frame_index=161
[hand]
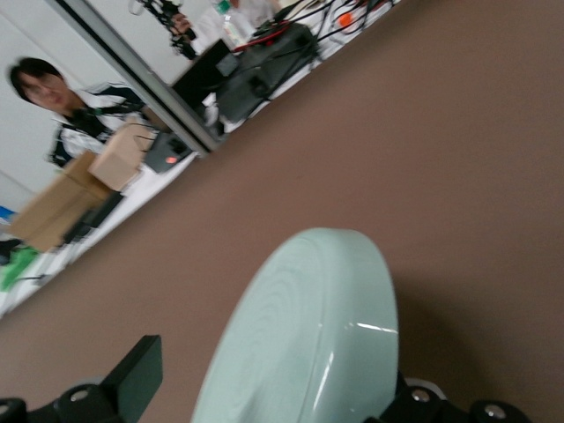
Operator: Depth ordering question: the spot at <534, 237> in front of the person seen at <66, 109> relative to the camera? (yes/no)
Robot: yes
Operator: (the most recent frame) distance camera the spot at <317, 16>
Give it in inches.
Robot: I'd say 28.1 inches.
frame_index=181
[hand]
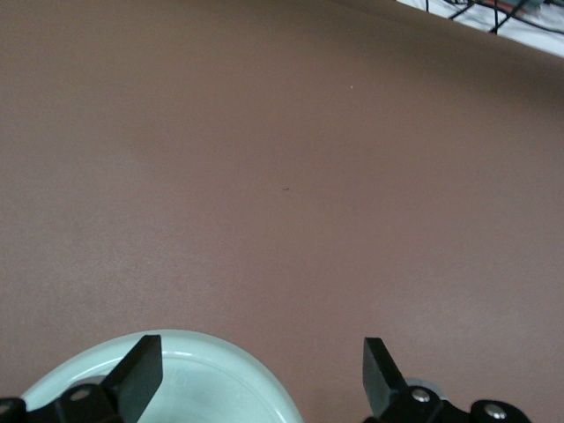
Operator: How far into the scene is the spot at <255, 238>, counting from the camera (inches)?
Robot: I'd say 9.7 inches.
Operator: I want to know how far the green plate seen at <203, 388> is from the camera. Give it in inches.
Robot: About 7.4 inches from the camera.
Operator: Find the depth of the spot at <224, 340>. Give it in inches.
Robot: About 8.3 inches from the camera.
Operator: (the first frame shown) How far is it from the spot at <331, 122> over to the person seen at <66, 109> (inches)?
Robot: The distance is about 58.1 inches.
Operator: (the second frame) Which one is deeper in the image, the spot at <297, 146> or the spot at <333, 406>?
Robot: The spot at <297, 146> is farther.
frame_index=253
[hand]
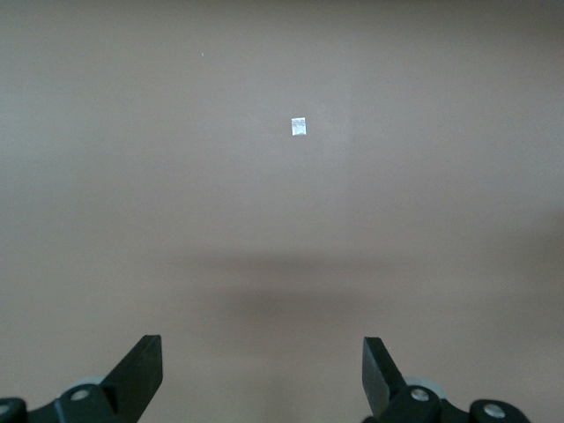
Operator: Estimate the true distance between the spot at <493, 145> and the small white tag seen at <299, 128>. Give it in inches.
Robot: Around 13.3 inches, point to point.
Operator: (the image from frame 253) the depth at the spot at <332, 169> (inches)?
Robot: I'd say 23.7 inches.
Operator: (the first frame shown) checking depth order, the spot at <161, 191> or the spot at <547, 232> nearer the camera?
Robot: It looks like the spot at <547, 232> is nearer.
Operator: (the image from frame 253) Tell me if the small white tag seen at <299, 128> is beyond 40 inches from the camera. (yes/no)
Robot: no
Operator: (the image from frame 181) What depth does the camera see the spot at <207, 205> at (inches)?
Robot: Approximately 9.8 inches.
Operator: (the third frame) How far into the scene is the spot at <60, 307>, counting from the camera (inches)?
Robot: It's 25.7 inches away.
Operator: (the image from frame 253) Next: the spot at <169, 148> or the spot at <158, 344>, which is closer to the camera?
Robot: It's the spot at <158, 344>.
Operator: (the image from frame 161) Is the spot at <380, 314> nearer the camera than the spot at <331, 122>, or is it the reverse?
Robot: I'd say the spot at <380, 314>.
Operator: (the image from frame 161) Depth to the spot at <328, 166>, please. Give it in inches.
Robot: 14.3 inches from the camera.
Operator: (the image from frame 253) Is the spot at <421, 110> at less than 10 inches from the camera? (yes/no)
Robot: no
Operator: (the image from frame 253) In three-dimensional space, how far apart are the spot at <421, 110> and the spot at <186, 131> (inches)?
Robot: My estimate is 16.3 inches.
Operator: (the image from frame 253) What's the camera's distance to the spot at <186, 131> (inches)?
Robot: It's 23.9 inches away.
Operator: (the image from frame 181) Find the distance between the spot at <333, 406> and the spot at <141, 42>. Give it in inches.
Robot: approx 12.8 inches
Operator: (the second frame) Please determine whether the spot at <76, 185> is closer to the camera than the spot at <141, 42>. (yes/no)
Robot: yes
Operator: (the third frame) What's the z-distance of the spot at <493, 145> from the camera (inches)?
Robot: Approximately 23.1 inches.
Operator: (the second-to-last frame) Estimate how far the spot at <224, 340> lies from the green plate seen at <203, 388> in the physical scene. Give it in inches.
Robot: ~1.2 inches
